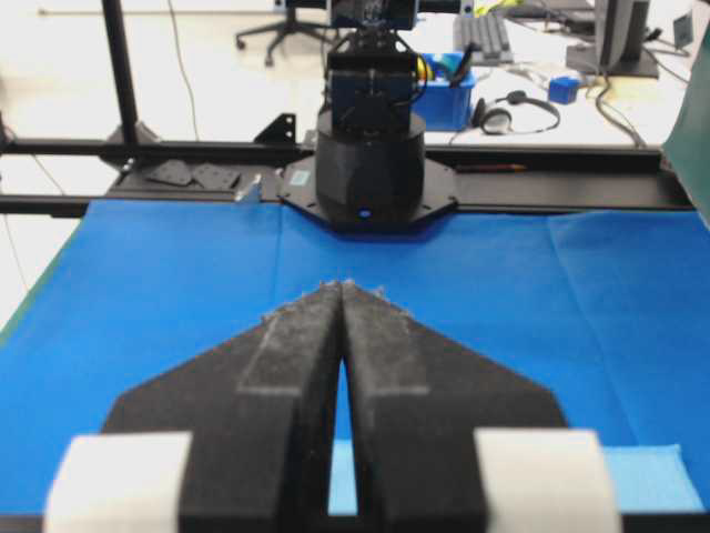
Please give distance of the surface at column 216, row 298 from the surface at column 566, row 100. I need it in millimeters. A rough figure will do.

Approx. 939 mm.

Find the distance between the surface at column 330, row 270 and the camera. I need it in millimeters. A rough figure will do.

Approx. 676 mm.

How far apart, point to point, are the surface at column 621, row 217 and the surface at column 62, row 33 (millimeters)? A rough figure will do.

Approx. 3435 mm.

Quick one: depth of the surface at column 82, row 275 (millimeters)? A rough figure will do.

Approx. 667 mm.

